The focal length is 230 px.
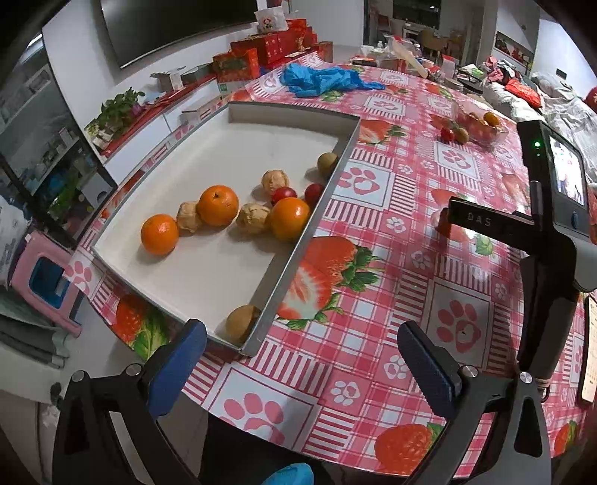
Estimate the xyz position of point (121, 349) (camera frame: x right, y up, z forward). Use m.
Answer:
(-0.831, -0.435, 0.760)

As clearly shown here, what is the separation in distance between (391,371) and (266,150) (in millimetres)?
271

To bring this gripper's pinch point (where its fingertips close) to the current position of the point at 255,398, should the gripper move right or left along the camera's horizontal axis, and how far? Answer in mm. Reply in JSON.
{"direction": "left", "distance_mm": 31}

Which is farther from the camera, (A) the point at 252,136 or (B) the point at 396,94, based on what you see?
(B) the point at 396,94

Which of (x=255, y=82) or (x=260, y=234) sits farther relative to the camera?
(x=255, y=82)

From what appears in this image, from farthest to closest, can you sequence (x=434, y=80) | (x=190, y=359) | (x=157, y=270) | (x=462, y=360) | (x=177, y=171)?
(x=434, y=80) > (x=177, y=171) > (x=157, y=270) > (x=462, y=360) > (x=190, y=359)

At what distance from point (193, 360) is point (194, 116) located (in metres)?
1.735

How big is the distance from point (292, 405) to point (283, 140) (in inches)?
11.44

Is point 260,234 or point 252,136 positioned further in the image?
point 252,136

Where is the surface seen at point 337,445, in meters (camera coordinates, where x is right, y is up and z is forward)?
(0.025, -0.129, 0.115)

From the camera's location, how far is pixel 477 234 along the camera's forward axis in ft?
0.632

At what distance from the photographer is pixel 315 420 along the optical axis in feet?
0.416

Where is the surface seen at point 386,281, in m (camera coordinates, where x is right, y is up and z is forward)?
(0.069, -0.021, 0.175)

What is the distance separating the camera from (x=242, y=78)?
1.400m

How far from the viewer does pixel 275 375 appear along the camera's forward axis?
0.145 meters

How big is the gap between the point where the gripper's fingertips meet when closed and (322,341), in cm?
4.0

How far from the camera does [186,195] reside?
0.236m

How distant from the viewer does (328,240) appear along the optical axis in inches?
7.85

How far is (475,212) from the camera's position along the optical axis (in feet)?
0.455

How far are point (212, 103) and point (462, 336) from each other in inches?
73.86

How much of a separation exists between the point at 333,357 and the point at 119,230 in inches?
10.08

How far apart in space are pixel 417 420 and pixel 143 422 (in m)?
0.166

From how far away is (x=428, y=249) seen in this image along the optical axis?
0.618ft

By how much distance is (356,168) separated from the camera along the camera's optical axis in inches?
9.68

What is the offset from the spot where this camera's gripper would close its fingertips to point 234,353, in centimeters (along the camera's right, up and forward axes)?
(-4.9, -3.7, 2.3)

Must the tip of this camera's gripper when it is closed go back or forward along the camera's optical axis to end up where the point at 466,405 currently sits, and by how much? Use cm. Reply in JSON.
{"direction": "back", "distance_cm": 8.4}

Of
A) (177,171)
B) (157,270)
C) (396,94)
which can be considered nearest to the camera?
(157,270)
